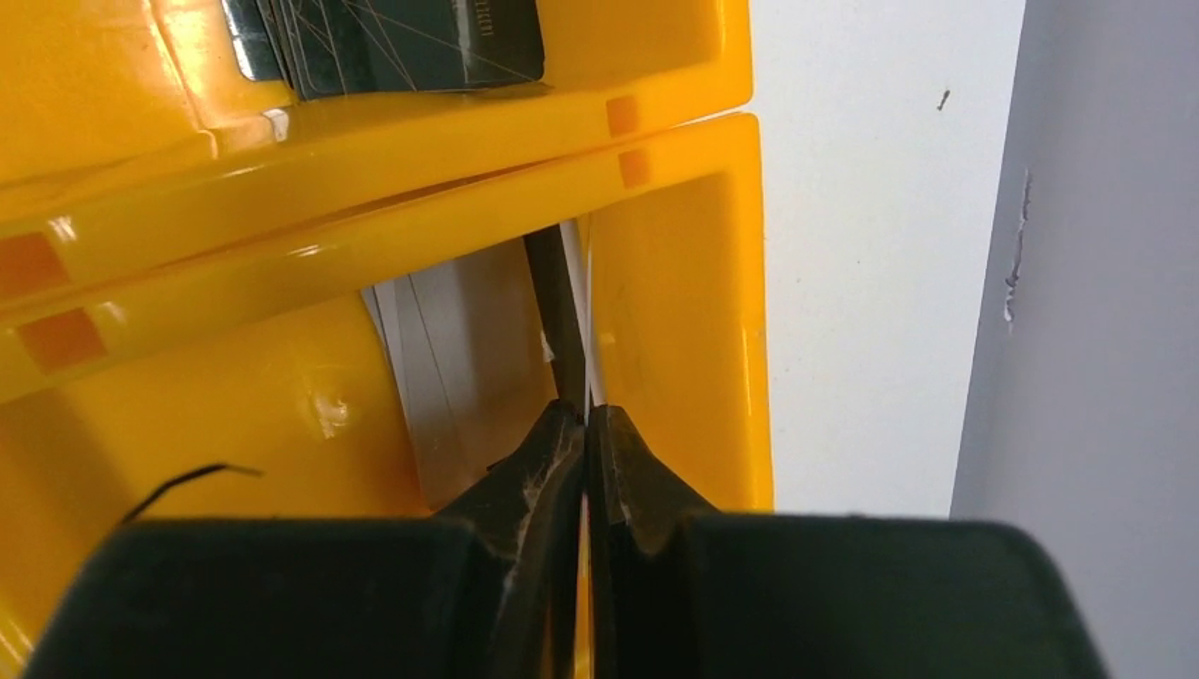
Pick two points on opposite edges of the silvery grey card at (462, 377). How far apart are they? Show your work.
Actual size: about 4.5 cm
Opposite edges: (401, 396), (544, 353)
Apparent size = sqrt((544 - 401)^2 + (396 - 353)^2) = 149 px
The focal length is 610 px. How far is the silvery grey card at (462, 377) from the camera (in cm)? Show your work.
Depth = focal length * actual size / apparent size = 610 * 4.5 / 149 = 18.4 cm
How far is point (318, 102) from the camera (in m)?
0.14
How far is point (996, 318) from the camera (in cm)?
40.2
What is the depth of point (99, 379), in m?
0.14
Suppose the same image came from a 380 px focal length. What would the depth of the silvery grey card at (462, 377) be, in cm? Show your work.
Depth = focal length * actual size / apparent size = 380 * 4.5 / 149 = 11.5 cm
